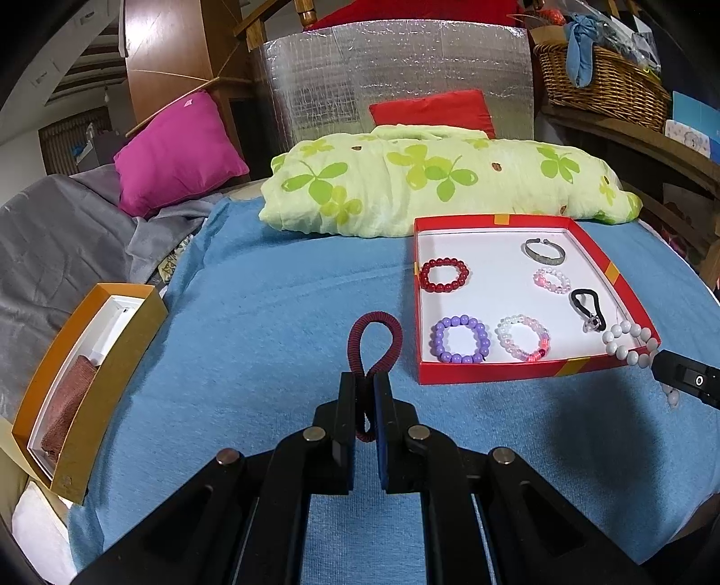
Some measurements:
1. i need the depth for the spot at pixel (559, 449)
14.9 cm
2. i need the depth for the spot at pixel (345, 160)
42.5 cm
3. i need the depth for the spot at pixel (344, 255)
40.5 cm
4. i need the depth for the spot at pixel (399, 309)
29.6 cm
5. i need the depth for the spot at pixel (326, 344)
27.5 cm
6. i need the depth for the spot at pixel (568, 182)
34.5 cm
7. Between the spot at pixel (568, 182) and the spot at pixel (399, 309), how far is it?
40.0 cm
